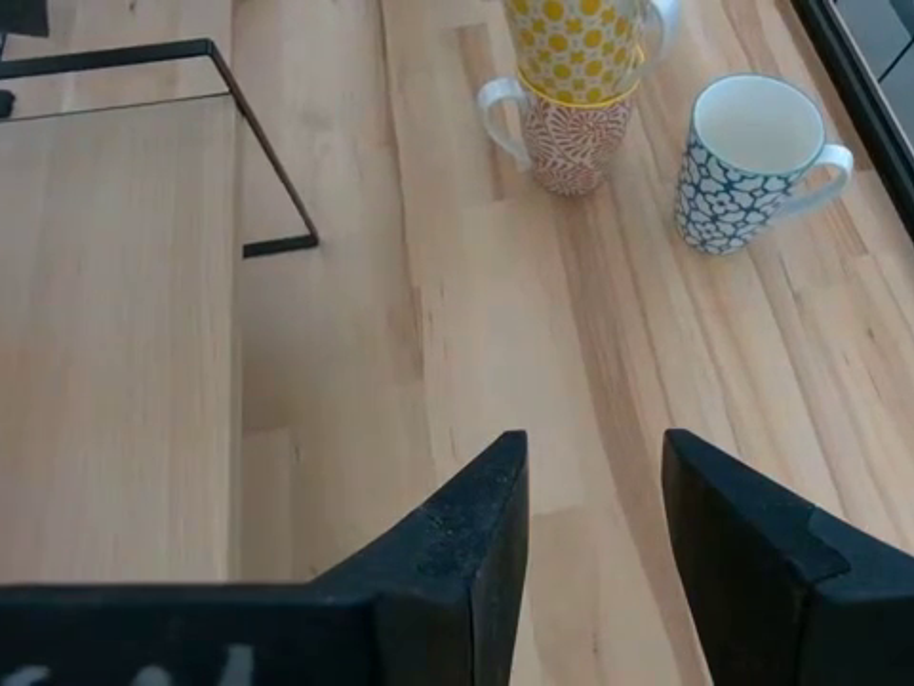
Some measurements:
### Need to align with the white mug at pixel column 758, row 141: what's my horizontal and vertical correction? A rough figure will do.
That's 130 mm to the right and 41 mm up.

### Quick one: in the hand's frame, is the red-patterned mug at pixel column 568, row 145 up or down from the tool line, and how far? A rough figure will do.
37 mm up in the tool frame.

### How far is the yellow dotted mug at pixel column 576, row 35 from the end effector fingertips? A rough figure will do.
The gap is 313 mm.

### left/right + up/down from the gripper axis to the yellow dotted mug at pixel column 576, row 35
To line the gripper up with the yellow dotted mug at pixel column 576, row 35 in its own frame, it should move 6 mm to the right and 100 mm up.

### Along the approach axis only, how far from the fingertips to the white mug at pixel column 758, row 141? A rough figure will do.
About 337 mm along the axis.

